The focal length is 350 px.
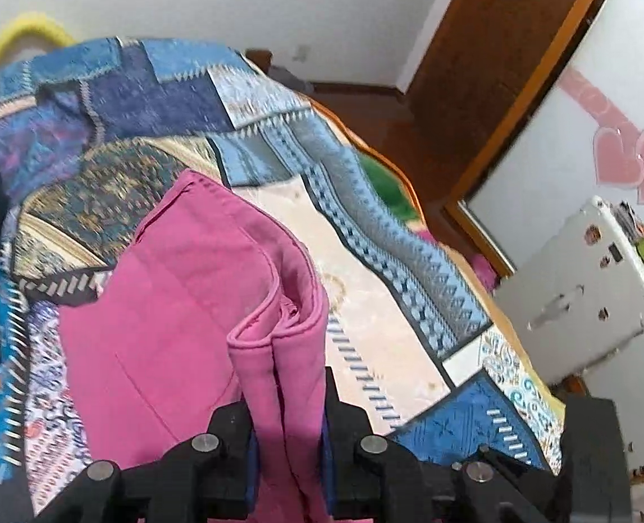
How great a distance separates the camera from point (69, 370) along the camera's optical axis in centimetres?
17.2

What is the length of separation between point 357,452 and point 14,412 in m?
0.22

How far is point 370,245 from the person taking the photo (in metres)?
0.38

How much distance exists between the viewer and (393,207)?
1.432 ft

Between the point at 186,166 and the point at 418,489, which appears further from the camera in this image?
the point at 186,166

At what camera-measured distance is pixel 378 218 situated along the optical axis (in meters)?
0.41

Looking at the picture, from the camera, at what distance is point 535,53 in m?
1.28

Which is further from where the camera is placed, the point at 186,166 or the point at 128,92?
the point at 128,92

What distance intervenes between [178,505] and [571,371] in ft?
3.47

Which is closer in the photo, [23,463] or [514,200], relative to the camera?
[23,463]

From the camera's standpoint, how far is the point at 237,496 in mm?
59

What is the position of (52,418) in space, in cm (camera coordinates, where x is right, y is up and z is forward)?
(-16.3, -9.3, 14.6)

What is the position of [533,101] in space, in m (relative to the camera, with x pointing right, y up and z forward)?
(0.748, 0.570, 0.951)

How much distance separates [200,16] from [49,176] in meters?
1.23

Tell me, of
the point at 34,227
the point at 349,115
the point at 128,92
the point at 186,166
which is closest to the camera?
the point at 34,227

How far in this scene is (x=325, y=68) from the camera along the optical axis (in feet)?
5.70

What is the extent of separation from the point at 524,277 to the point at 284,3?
1472 mm

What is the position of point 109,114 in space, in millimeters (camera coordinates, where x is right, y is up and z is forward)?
(-311, 231, 417)

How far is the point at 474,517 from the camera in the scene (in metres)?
0.05

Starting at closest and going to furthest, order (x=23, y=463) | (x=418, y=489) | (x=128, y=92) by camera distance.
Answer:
(x=418, y=489), (x=23, y=463), (x=128, y=92)

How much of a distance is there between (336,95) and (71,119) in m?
1.75

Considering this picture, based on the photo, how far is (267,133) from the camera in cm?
46.4

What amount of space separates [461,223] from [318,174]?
3.624 feet
